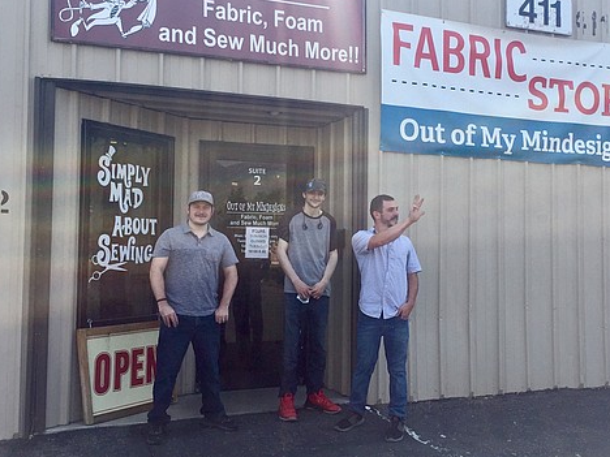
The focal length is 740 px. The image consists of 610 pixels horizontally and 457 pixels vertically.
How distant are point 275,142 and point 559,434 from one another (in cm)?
353

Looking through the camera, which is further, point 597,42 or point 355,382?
point 597,42

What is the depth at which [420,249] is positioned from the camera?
6518mm

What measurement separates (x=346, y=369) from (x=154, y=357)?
1.65 m

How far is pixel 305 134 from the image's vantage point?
6988 millimetres

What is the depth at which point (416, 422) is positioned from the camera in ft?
19.4

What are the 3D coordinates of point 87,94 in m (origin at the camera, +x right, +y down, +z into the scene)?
(-1.68, -1.05, 5.84)

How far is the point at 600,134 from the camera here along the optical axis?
7151 millimetres

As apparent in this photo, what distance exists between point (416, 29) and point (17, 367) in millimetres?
4250

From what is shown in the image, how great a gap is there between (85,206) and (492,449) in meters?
3.57

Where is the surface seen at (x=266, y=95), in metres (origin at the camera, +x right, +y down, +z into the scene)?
(-0.31, -1.09, 6.04)

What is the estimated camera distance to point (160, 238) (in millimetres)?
5516

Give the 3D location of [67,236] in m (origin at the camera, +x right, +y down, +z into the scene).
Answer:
(-1.80, 0.06, 5.73)

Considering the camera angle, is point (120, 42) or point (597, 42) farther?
point (597, 42)

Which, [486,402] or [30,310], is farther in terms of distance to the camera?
[486,402]

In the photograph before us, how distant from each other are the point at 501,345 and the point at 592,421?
3.53 feet

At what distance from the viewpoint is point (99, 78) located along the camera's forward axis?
18.4 ft

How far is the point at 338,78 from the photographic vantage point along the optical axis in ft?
20.6

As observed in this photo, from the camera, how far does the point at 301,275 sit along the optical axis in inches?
235

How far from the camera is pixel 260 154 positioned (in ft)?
22.6

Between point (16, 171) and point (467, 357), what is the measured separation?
408cm
